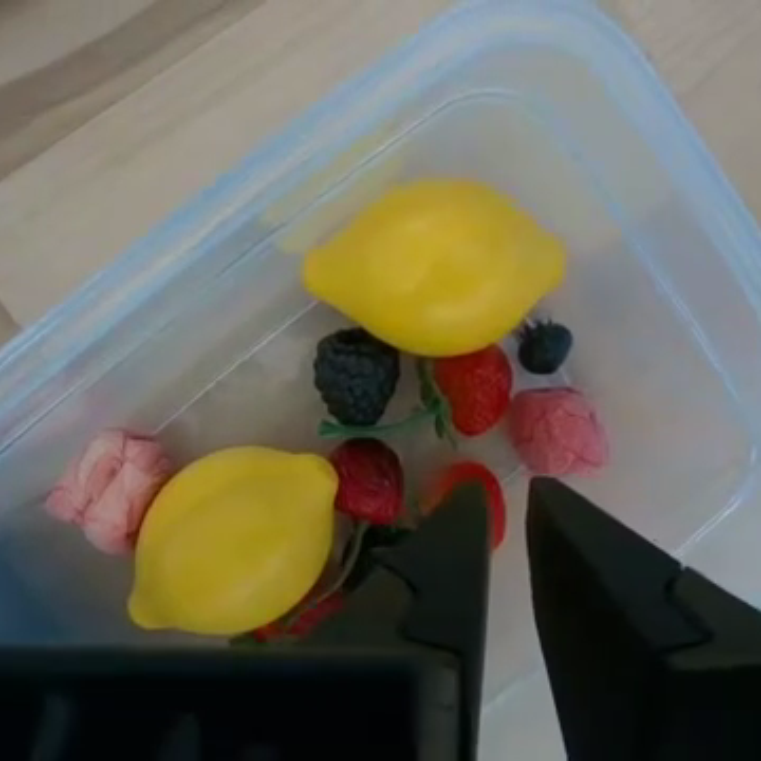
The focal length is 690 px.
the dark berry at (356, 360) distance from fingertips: 7.7 centimeters
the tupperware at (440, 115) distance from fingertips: 12.5 centimeters
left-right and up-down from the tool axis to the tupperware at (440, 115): left 0.6 centimeters; up 6.2 centimeters
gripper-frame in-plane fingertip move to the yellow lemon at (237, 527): left 5.4 centimeters; down 3.0 centimeters
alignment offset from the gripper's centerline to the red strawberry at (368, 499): left 2.5 centimeters; down 3.4 centimeters
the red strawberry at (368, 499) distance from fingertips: 7.5 centimeters
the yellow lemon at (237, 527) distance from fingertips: 7.5 centimeters
